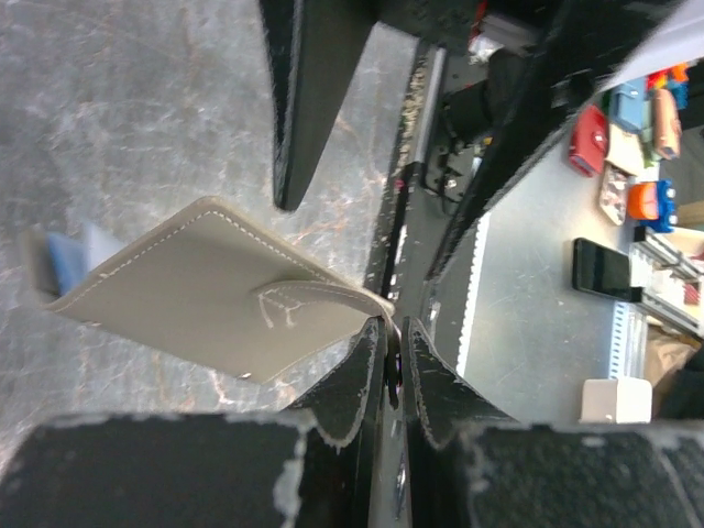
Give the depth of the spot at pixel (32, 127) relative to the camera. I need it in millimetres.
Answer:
About 344 mm.
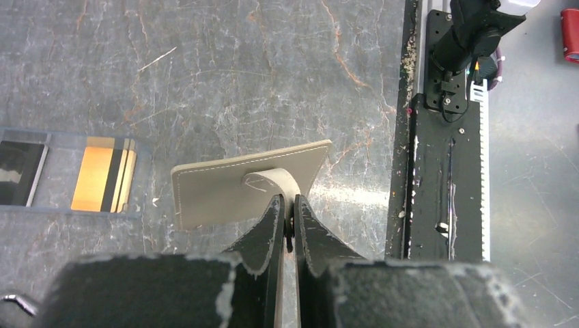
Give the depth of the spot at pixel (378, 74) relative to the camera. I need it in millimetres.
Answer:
About 498 mm.
